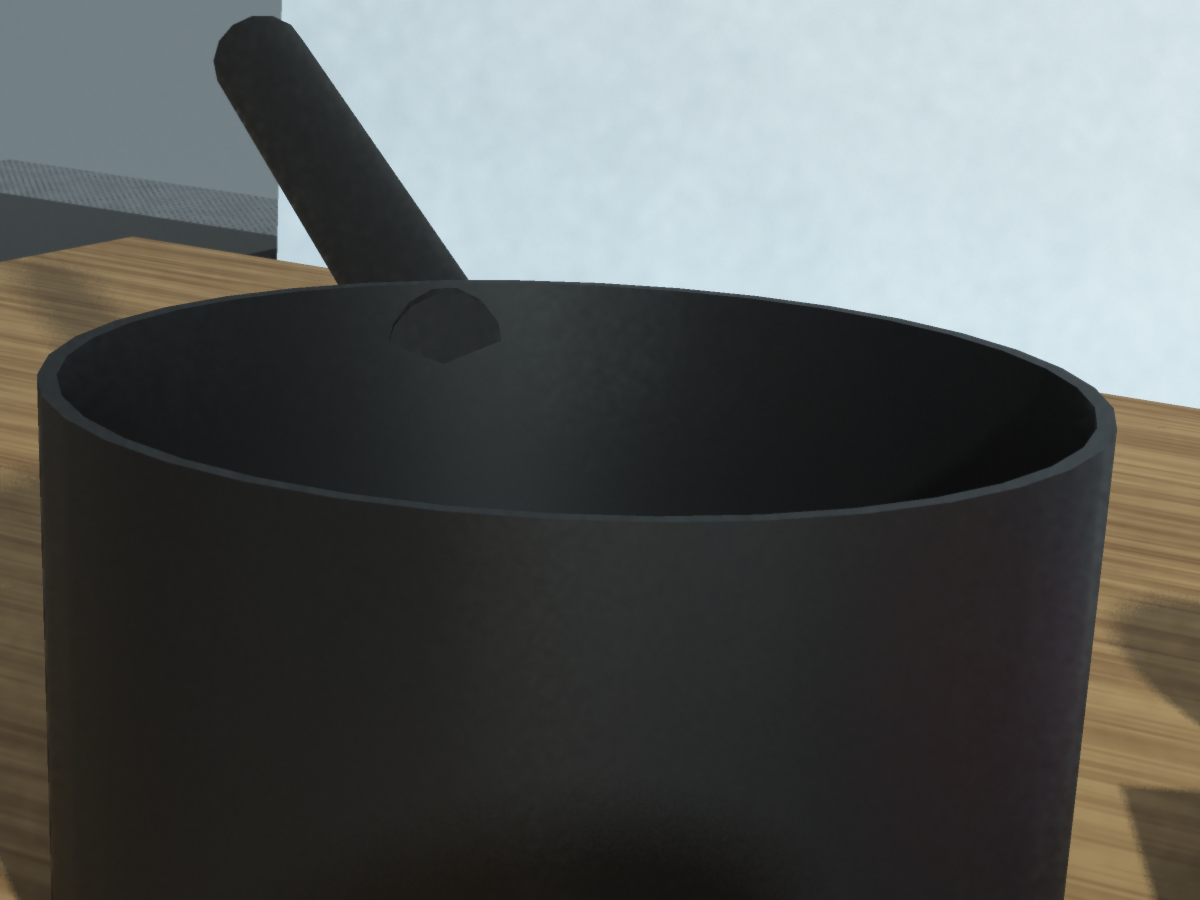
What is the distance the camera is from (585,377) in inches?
22.76

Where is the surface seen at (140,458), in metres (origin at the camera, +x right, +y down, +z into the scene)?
(-0.065, 0.001, 0.438)

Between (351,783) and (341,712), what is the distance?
0.034 feet

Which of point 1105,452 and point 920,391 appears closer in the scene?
point 1105,452

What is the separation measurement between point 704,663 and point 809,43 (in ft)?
2.294

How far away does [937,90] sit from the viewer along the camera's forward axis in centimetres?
107.3

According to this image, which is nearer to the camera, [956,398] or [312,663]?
[312,663]

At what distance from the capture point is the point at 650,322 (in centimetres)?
57.5

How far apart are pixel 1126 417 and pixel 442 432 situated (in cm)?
38.8

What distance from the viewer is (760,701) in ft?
1.390

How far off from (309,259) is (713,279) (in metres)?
0.183

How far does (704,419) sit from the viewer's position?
0.576m

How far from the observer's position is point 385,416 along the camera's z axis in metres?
0.571

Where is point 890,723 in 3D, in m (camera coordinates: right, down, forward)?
(0.041, 0.038, 0.434)

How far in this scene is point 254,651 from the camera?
43.0 centimetres

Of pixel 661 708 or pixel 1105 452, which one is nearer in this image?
pixel 661 708

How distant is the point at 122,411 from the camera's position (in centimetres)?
52.4
